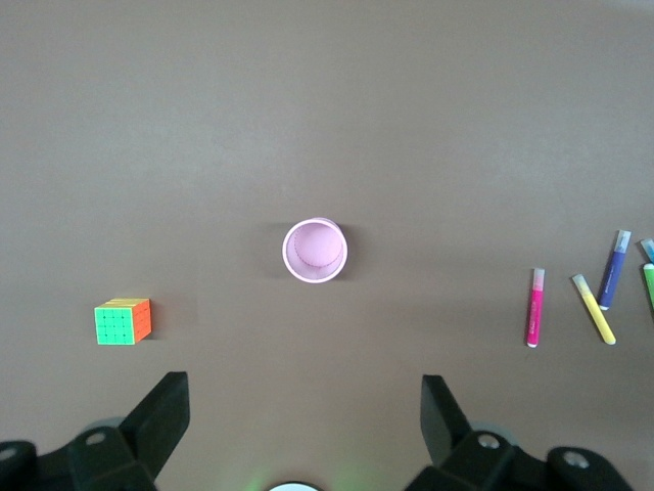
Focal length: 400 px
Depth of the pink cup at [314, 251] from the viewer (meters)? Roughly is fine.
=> 0.64 m
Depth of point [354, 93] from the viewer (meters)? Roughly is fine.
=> 0.61 m
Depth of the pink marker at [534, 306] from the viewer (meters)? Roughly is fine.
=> 0.65 m
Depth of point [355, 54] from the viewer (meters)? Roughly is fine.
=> 0.61 m
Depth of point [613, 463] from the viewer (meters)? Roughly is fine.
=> 0.69 m
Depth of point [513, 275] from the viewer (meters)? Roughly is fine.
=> 0.65 m
